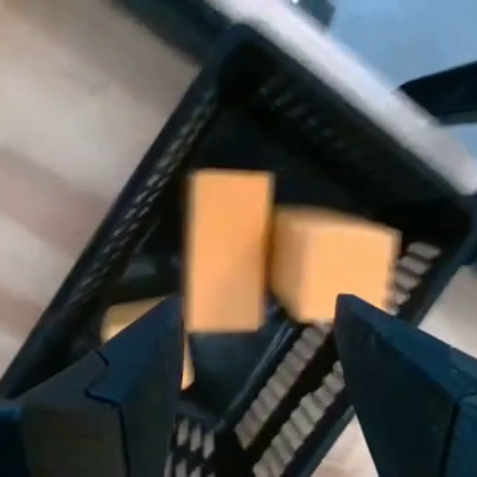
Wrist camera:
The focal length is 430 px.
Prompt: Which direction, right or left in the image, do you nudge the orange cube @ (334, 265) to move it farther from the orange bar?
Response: right

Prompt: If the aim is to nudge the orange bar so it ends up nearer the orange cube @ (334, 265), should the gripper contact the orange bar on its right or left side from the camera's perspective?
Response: left

